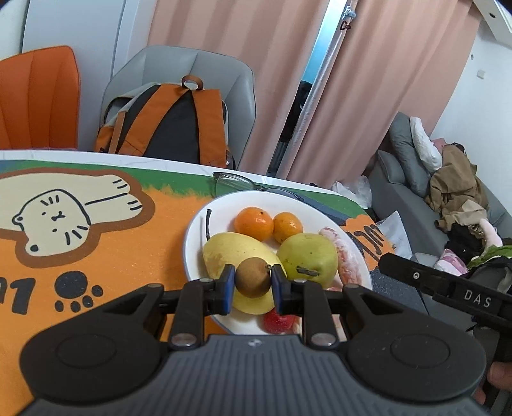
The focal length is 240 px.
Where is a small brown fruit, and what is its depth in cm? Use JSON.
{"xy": [252, 277], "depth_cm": 13.8}
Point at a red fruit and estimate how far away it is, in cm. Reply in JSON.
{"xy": [277, 322], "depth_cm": 19.1}
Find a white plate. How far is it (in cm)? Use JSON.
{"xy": [191, 236], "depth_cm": 21.4}
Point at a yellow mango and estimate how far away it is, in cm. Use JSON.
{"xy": [223, 252], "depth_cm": 18.8}
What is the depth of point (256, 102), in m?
1.341
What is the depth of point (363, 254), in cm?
33.8
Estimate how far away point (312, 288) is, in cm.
9.7
